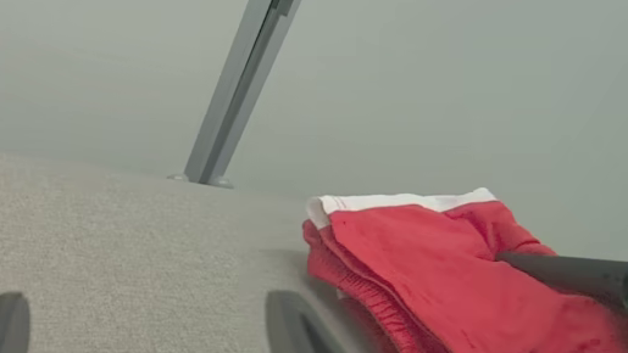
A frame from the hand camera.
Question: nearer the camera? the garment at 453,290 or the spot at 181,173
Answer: garment at 453,290

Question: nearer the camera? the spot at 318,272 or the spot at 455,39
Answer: spot at 318,272

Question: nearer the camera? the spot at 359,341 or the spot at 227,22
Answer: spot at 359,341

